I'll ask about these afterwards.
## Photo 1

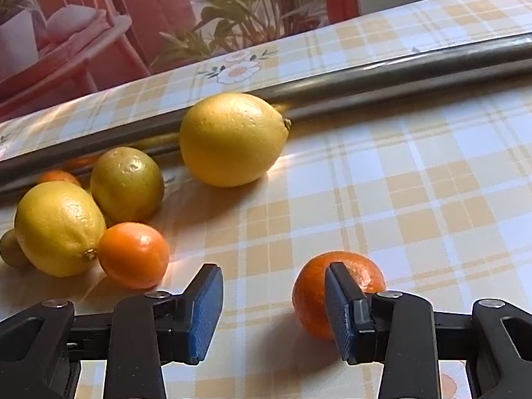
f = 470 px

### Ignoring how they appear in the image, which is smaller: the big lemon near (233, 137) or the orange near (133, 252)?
orange

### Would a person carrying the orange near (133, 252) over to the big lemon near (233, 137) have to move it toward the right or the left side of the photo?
right

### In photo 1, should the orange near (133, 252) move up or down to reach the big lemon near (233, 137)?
up

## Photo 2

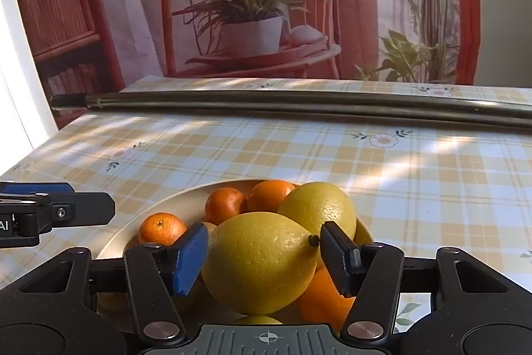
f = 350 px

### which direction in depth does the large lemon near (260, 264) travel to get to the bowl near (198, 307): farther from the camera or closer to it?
farther

